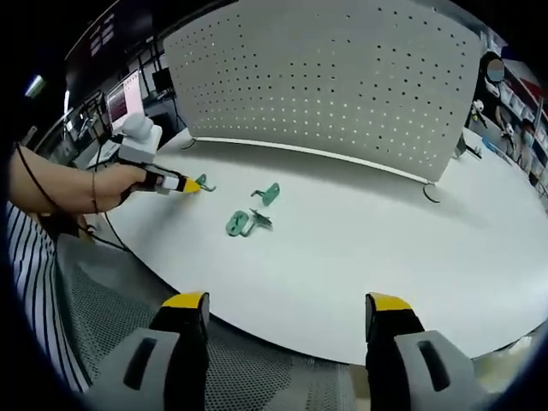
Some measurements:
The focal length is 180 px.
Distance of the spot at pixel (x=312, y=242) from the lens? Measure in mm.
258 mm
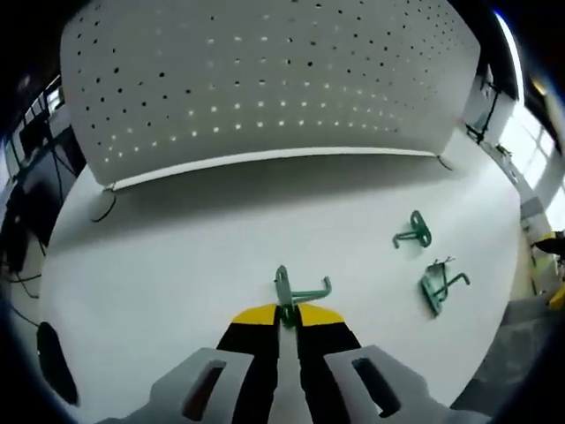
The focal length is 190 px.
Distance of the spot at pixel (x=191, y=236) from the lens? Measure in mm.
158 mm
